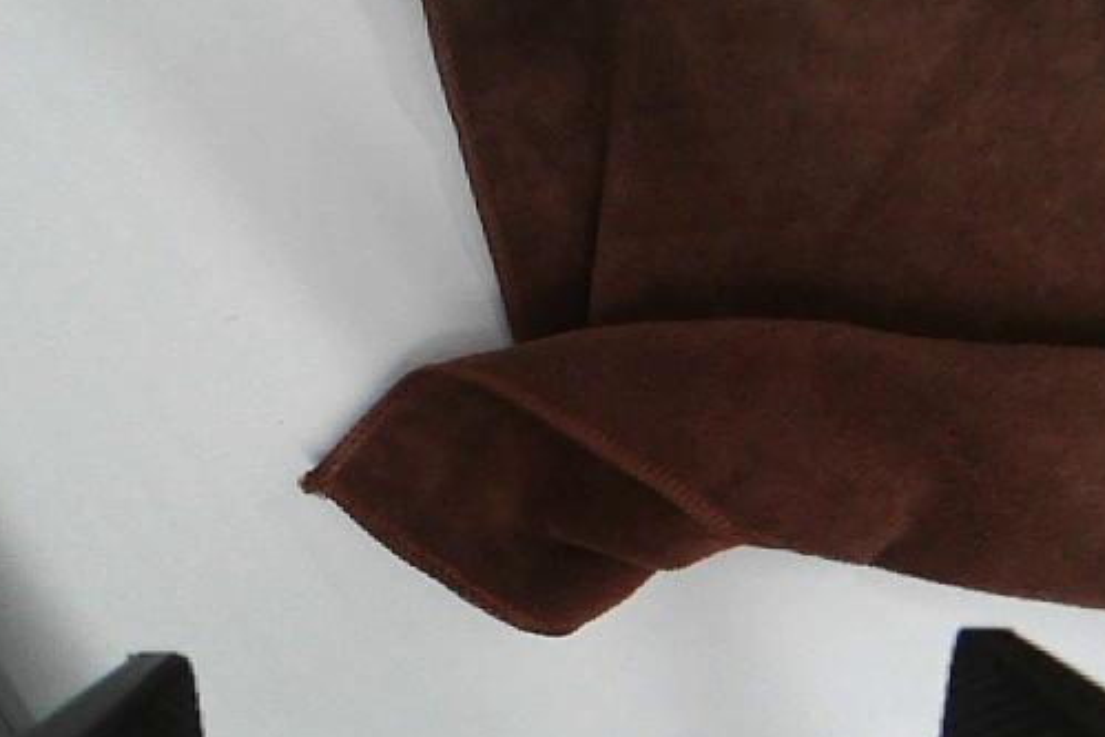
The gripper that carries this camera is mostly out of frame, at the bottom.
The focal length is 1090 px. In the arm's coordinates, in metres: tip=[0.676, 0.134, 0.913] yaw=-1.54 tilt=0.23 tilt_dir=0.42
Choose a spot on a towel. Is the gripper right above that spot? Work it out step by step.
Towel: at (587, 501)
Where the gripper would land: (605, 465)
Offset right in the image: about -0.004 m
Offset up in the image: about -0.012 m
Image right, in the arm's axes = (cos(yaw), sin(yaw)) = (cos(-1.54), sin(-1.54)) = (0.031, -1.000)
Image up, in the arm's axes = (-sin(yaw), cos(yaw)) = (1.000, 0.031)
Move = offset right * image right + offset up * image up = -0.004 * (0.031, -1.000) + (-0.012) * (1.000, 0.031) = (-0.012, 0.004) m
Target = tip + move = (0.676, 0.134) + (-0.012, 0.004) = (0.664, 0.138) m
Distance to move = sqrt((-0.012)^2 + 0.004^2) = 0.013 m
Lined up (within 0.02 m)? 0.013 < 0.02, so yes
